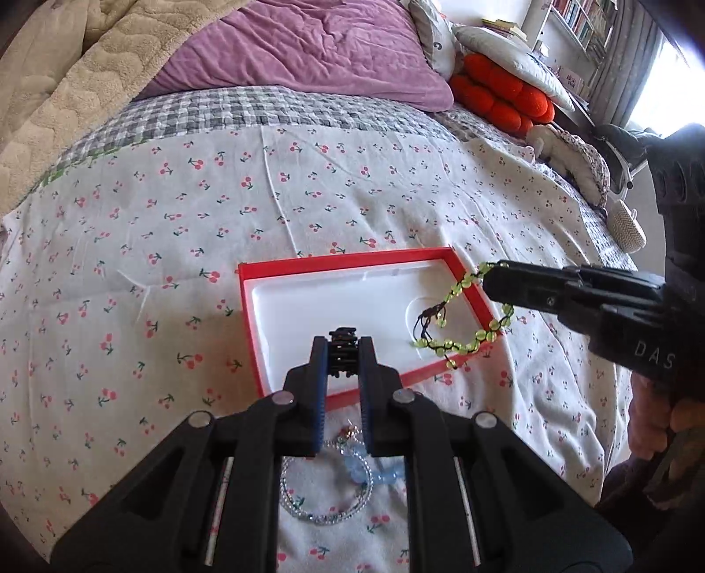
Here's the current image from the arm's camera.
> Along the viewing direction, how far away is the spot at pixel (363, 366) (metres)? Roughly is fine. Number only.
0.10
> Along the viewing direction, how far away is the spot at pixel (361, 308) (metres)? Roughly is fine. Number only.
0.19
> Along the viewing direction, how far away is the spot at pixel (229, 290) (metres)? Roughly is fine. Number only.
0.21
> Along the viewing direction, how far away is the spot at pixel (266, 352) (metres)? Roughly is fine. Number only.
0.15
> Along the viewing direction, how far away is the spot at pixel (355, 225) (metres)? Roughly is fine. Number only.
0.28
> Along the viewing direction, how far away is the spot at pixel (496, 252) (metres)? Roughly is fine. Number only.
0.33
